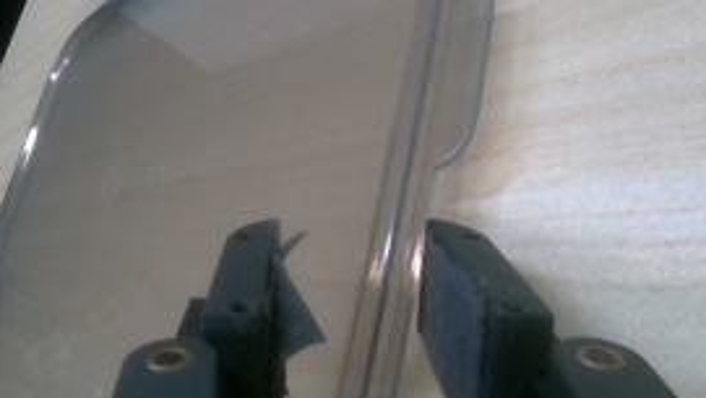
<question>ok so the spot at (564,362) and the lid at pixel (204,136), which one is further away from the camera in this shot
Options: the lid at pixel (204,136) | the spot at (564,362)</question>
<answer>the lid at pixel (204,136)</answer>
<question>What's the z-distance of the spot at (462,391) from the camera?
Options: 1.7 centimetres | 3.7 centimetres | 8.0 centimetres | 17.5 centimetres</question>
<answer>8.0 centimetres</answer>
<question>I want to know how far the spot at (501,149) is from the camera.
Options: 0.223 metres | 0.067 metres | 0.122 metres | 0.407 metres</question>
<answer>0.122 metres</answer>
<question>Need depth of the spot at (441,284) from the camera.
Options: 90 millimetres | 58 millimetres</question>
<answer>90 millimetres</answer>
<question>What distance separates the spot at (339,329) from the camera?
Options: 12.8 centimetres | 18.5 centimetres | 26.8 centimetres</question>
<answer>12.8 centimetres</answer>
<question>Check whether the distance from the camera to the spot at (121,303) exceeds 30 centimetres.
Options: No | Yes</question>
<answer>No</answer>
